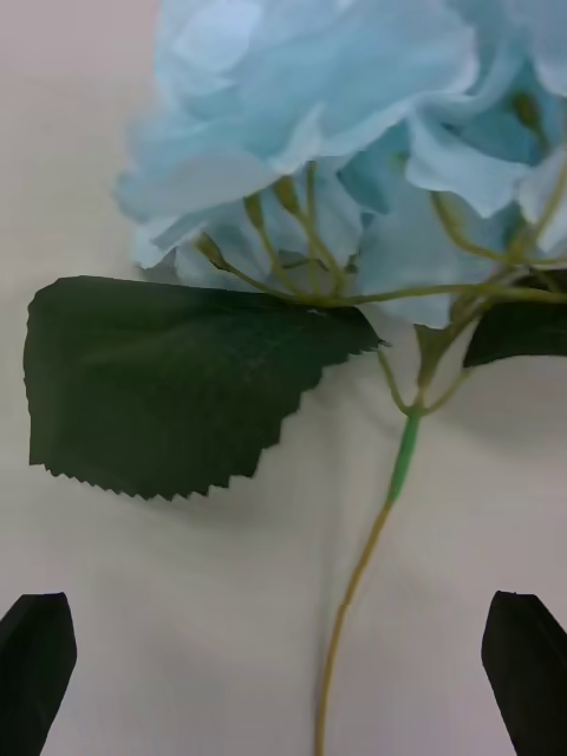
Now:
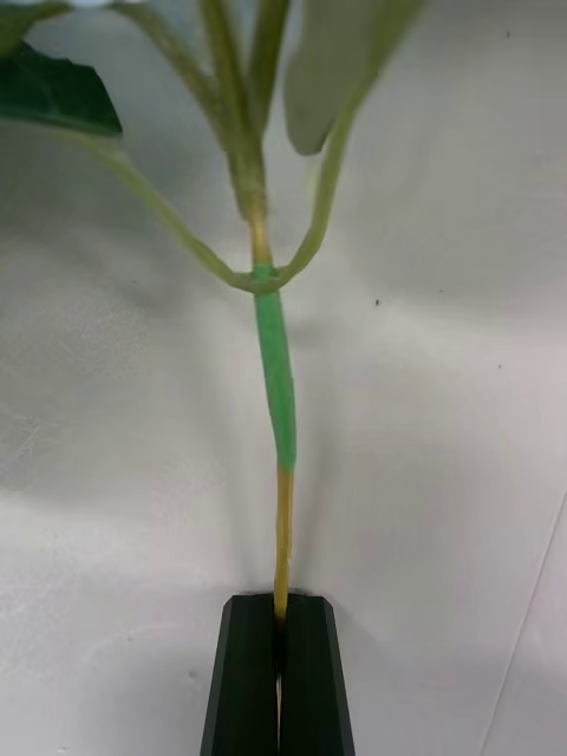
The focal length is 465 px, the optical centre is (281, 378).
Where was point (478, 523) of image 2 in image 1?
[348, 535]
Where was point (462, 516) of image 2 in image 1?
[340, 529]
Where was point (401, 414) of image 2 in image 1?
[321, 462]
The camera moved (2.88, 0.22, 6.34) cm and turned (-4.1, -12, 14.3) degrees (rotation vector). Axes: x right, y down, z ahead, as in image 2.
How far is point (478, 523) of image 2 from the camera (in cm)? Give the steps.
Match in image 1: (348, 535)
Lens distortion: small
Without the rotation = (348, 535) rotated by (4.1, 12, -14.3) degrees = (484, 473)
Parallax in y = 473 - 523 = -50 px
Pixels from centre = 473 - 378 = 95 px
Depth = (focal length · move down - pixels from centre · move ahead) / parallax = (465 · 0.22 - 95 · 6.34) / (-50) = (102.3 - 602.3) / (-50) = -500 / (-50) = 10.0 cm
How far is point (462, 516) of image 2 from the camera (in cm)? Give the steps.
Match in image 1: (340, 529)
Lens distortion: small
Without the rotation = (340, 529) rotated by (4.1, 12, -14.3) degrees = (474, 469)
Parallax in y = 469 - 516 = -47 px
Pixels from centre = 469 - 378 = 91 px
Depth = (focal length · move down - pixels from centre · move ahead) / parallax = (465 · 0.22 - 91 · 6.34) / (-47) = (102.3 - 576.94) / (-47) = -474.64 / (-47) = 10.1 cm
